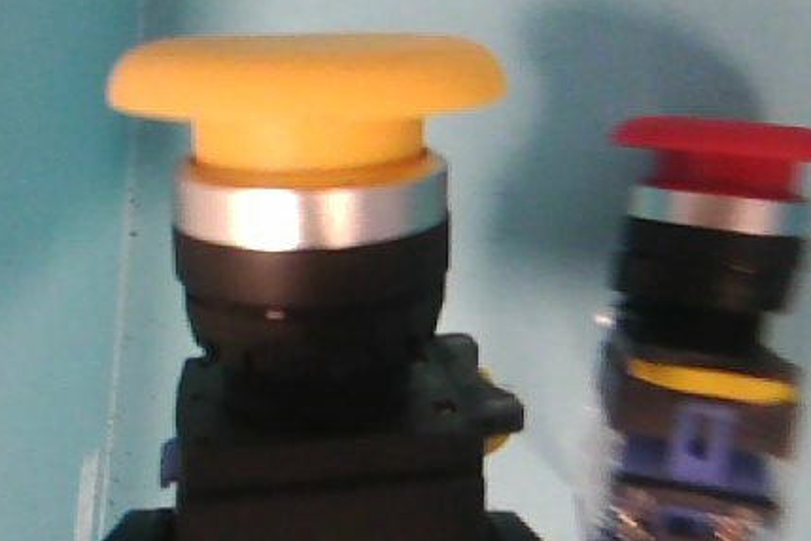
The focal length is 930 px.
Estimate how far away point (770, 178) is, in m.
0.15
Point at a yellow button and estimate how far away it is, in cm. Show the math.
Position in the image: (307, 103)
Opposite edges: (122, 110), (483, 102)
Size in pixels = √((483 - 122)² + (110 - 102)²) = 361 px
True size ≈ 3.6 cm
Distance from the camera = focal length · true size / size in pixels = 930 · 3.6 / 361 = 9.3 cm
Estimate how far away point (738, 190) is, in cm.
15.1
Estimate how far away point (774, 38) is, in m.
0.17
